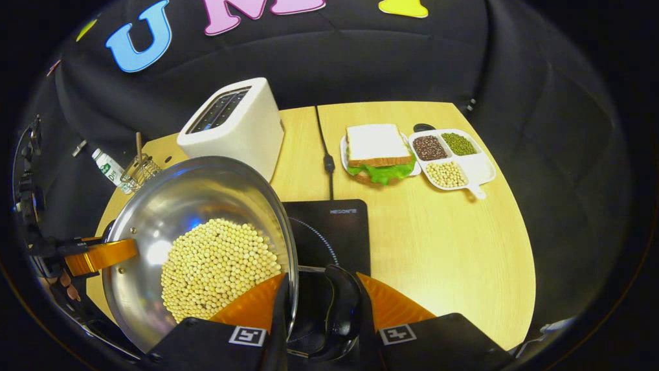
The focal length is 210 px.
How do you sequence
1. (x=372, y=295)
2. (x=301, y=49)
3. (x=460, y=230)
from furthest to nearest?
(x=301, y=49) → (x=460, y=230) → (x=372, y=295)

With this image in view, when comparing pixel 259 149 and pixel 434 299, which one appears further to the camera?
pixel 259 149

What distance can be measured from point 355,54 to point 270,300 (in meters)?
0.689

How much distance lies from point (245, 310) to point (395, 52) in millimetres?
742

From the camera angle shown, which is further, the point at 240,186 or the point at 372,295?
the point at 240,186

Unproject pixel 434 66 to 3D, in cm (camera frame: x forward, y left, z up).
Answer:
(54.1, -36.9, 46.0)

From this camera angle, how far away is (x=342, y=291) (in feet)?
0.356

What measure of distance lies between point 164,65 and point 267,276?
81.5 centimetres

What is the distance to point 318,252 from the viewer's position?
0.781 ft

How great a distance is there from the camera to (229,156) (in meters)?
0.285

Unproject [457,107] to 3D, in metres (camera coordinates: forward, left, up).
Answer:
(0.689, -0.531, 0.358)

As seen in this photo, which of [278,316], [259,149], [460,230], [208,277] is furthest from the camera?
[259,149]

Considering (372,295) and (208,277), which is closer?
(372,295)

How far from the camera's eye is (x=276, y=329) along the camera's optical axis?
6.8 centimetres

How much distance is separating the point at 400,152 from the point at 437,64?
53.2 centimetres

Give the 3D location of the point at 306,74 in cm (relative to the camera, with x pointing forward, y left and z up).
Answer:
(57.8, 6.8, 40.2)

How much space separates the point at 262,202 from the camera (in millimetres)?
180

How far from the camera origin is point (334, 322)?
0.089m

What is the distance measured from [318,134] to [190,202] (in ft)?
1.065

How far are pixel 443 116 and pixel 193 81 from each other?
79.7 cm

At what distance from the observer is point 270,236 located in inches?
7.86

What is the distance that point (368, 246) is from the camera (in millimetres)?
235

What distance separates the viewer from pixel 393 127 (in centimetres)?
37.6
